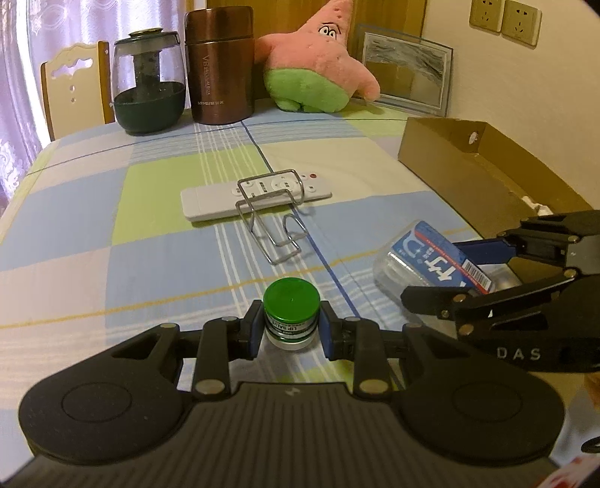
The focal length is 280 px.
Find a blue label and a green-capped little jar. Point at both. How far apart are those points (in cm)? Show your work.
Blue label: pixel (423, 248), depth ≈ 17.4 cm
Green-capped little jar: pixel (290, 300), depth ≈ 13.9 cm
Difference in the image plane ≈ 9.3 cm
Depth difference = 17.4 - 13.9 = 3.5 cm
Total distance = sqrt(difference in the image plane^2 + depth difference^2) = sqrt(9.3^2 + 3.5^2) = 9.9 cm
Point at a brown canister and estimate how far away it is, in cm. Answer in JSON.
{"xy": [219, 41], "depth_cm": 32.3}
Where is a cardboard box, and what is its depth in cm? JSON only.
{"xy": [467, 161], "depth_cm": 24.2}
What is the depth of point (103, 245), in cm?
21.2
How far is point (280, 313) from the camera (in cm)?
13.3
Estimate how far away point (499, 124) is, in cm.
41.1
